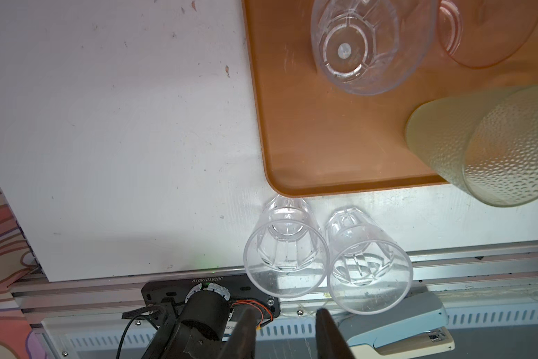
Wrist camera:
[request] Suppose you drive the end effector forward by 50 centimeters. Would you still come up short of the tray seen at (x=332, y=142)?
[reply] no
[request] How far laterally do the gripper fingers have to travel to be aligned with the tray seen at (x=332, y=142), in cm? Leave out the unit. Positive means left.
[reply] -6.0
